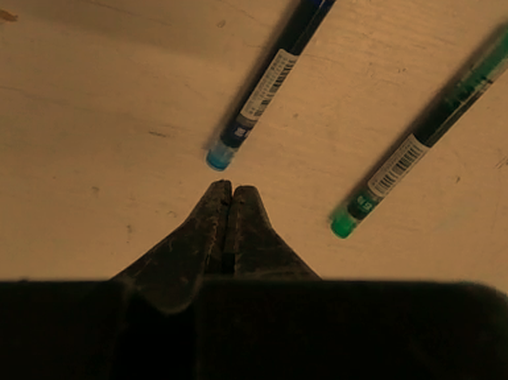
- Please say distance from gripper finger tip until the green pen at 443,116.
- 3.6in
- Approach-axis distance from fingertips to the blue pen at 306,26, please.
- 2.1in
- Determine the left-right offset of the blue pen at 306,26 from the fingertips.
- right 0.9in
